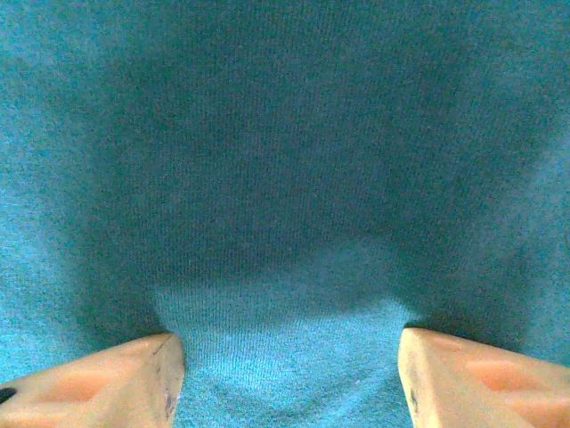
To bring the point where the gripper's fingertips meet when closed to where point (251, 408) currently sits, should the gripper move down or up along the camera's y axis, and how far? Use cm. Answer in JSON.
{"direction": "down", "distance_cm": 2.1}

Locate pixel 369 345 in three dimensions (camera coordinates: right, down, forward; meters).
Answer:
(0.022, 0.036, 0.094)

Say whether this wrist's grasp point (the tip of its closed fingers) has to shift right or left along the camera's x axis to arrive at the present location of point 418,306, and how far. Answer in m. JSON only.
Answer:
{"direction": "right", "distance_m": 0.033}

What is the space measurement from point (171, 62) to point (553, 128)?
8.6cm

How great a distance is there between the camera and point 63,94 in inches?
2.94

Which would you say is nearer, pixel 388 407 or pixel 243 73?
pixel 243 73

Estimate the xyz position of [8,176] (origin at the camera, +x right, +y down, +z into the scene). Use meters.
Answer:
(-0.063, -0.009, 0.078)

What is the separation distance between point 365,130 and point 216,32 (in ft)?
0.12

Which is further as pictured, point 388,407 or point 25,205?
point 388,407

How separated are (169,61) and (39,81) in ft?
0.09

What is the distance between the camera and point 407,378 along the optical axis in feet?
0.29

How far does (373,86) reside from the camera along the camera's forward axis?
7.6 centimetres

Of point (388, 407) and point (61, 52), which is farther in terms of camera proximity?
point (388, 407)

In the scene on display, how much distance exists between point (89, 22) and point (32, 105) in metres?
0.02

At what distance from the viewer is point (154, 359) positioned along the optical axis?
0.249 feet

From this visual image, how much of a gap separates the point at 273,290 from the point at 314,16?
6.2cm

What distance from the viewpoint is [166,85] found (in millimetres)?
74

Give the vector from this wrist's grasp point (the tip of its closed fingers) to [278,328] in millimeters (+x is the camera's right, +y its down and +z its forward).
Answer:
(-4, -6, -3)

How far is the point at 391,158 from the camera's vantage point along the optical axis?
0.08 m

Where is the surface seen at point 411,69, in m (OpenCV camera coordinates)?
(0.027, -0.031, 0.075)

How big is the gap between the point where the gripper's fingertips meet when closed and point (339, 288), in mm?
21

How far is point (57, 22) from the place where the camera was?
70 millimetres

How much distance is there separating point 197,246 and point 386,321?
0.05m

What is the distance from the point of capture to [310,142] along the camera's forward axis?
79mm

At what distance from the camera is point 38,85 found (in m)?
0.07
